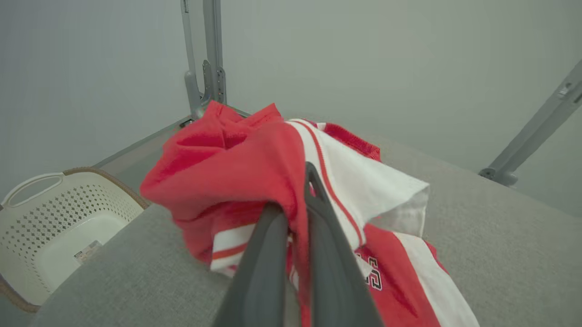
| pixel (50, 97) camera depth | 46.9 centimeters |
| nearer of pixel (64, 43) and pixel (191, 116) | pixel (64, 43) |
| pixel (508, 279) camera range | 21.6 centimeters |
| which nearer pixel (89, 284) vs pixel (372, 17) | pixel (89, 284) |
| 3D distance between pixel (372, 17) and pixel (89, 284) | 71.8 centimeters |
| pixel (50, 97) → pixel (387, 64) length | 82.5 centimeters |
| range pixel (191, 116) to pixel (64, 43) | 43.5 centimeters |
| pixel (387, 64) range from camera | 60.5 centimeters |
